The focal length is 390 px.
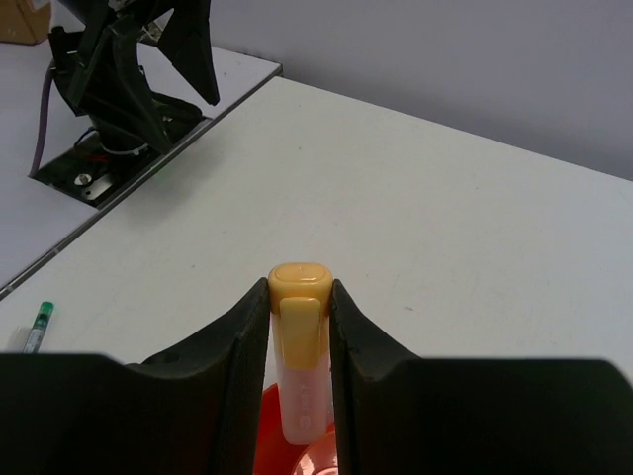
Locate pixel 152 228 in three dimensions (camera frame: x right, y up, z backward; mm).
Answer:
(-182, 17, -429)

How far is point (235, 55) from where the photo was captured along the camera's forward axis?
0.69 metres

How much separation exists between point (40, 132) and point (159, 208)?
0.23 m

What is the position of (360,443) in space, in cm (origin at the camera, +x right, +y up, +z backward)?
(0.7, -3.3, -6.4)

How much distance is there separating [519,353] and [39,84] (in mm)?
771

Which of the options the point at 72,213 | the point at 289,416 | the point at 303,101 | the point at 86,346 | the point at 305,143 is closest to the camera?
the point at 289,416

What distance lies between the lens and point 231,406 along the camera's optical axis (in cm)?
7.8

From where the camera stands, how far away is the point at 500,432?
3.0cm

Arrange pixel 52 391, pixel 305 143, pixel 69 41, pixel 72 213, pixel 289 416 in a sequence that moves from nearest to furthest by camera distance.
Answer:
pixel 52 391 → pixel 289 416 → pixel 69 41 → pixel 72 213 → pixel 305 143

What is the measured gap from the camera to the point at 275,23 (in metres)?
0.63

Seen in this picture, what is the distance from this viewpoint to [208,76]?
1.250ft

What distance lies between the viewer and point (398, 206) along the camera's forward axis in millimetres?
462

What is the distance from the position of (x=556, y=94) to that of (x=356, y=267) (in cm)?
37.2

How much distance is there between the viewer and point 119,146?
0.47 metres

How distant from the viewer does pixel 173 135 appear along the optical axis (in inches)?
20.75

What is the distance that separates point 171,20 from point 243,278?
0.25 meters

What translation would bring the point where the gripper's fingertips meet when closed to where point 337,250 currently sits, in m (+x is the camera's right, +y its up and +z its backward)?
(0.029, 0.009, -0.266)

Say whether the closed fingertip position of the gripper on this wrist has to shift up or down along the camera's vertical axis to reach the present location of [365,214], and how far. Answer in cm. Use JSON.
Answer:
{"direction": "up", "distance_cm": 5.1}

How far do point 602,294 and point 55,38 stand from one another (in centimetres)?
61.0

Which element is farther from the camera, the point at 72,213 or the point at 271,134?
the point at 271,134

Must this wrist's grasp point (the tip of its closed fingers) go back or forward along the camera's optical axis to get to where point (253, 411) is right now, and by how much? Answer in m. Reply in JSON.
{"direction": "back", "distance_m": 0.045}

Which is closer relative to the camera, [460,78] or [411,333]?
[411,333]

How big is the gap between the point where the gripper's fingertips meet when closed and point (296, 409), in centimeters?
5.1

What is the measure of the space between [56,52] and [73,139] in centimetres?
16.9

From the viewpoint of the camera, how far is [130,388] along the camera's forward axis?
0.04 m

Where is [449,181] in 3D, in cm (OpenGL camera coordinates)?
(17.0, 7.9, -49.4)

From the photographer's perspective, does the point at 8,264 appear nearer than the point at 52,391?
No
